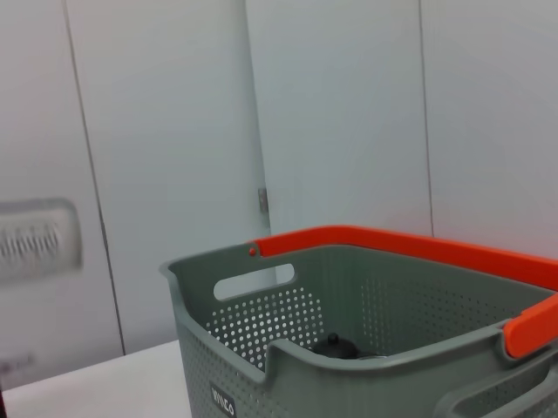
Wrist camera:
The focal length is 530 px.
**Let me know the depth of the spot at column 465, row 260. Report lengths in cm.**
Roughly 50 cm

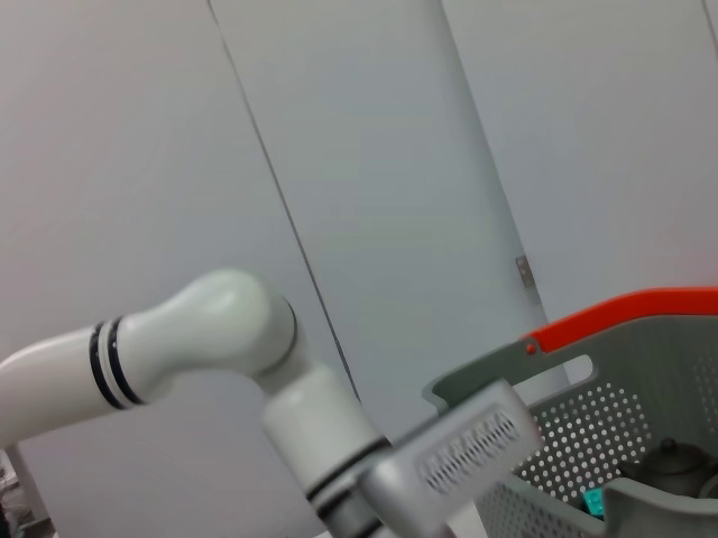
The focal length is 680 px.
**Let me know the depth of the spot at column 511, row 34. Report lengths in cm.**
Roughly 70 cm

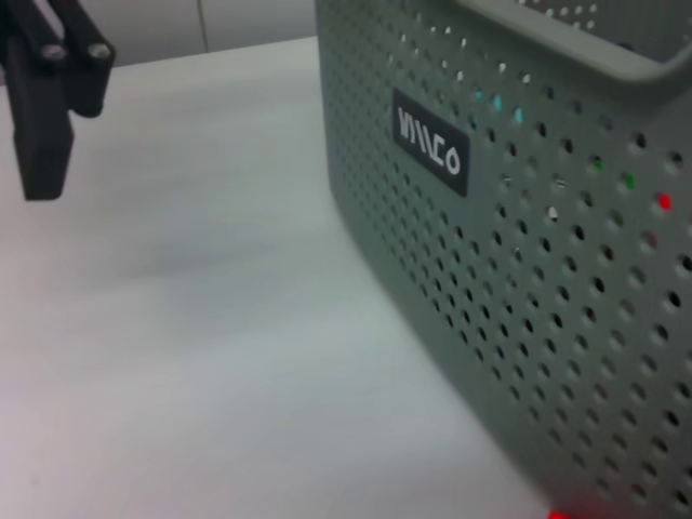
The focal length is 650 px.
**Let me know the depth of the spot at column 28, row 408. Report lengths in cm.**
Roughly 27 cm

